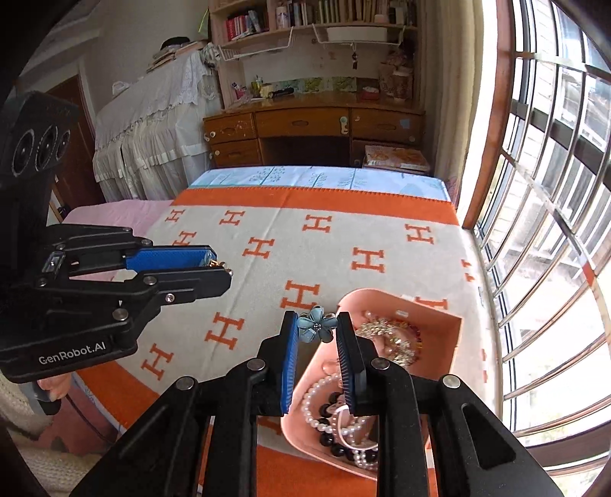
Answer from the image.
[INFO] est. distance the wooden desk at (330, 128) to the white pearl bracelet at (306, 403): 1131 mm
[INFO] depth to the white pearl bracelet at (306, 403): 206 mm
